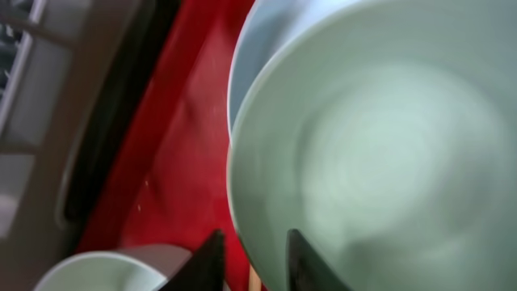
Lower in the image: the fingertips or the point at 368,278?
the point at 368,278
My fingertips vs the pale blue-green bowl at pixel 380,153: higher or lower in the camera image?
lower
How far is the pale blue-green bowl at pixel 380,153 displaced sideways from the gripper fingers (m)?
right: 0.058 metres
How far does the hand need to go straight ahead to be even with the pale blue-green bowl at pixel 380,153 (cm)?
approx. 3.7 centimetres
